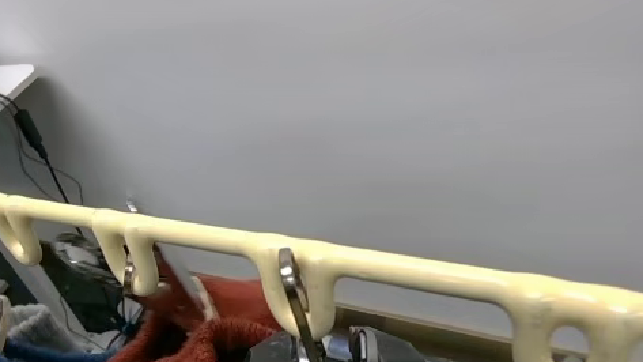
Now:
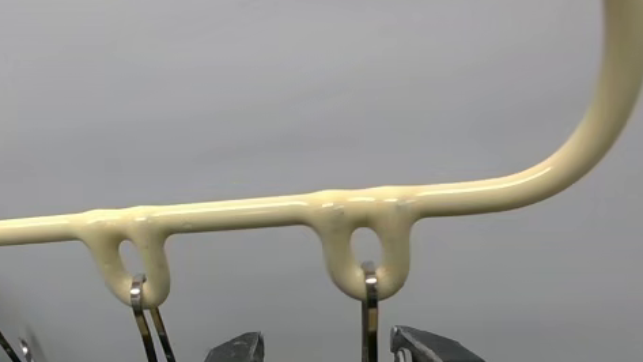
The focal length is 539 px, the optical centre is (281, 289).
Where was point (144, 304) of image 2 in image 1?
moved
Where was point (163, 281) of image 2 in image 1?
moved
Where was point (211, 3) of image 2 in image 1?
out of view
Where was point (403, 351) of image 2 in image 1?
on the gripper
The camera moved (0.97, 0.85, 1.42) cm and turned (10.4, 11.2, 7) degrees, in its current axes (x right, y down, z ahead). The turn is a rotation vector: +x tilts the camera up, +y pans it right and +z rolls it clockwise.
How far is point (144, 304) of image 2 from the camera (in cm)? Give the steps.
Same point in image 1: it moved, so can't triangulate
Depth ≈ 12.6 cm
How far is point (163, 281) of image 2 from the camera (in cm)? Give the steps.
Same point in image 1: it moved, so can't triangulate
Depth ≈ 12.3 cm
